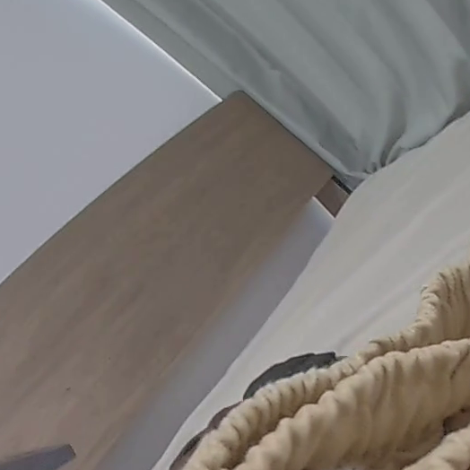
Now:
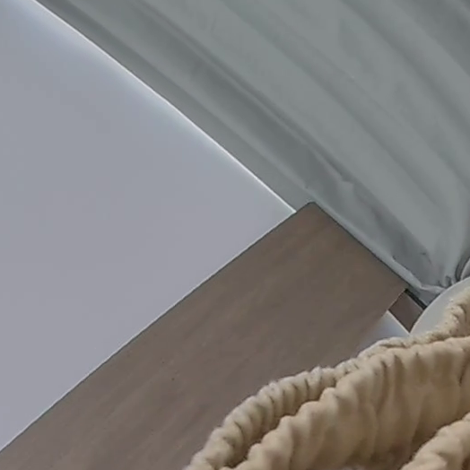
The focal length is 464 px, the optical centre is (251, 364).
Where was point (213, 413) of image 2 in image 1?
[149, 292]
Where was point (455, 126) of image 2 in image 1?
[382, 15]
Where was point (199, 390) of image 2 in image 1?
[134, 271]
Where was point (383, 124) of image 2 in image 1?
[311, 11]
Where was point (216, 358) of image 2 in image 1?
[149, 240]
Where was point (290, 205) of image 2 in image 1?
[217, 94]
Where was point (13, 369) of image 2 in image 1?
out of view
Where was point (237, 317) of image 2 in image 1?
[168, 201]
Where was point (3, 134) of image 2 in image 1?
out of view
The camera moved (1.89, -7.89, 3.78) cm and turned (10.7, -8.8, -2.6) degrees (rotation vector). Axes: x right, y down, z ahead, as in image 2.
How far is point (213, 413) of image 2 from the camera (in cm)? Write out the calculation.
Same point in image 1: (149, 292)
Lens distortion: small
Corrected for the turn = (149, 292) rotated by (-10.7, 8.8, 2.6) degrees = (224, 377)
Parallax in y = 377 - 413 = -36 px
Pixels from centre = 377 - 364 = 13 px
Depth = (focal length × move down - pixels from centre × move ahead) / parallax = (464 × (-7.89) - 13 × 3.78) / (-36) = (-3660.96 - 49.14) / (-36) = -3710.1 / (-36) = 103.1 cm
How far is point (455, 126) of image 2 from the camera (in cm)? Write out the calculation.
Same point in image 1: (382, 15)
Lens distortion: too large to triangulate
Estimated depth ≈ 96.8 cm
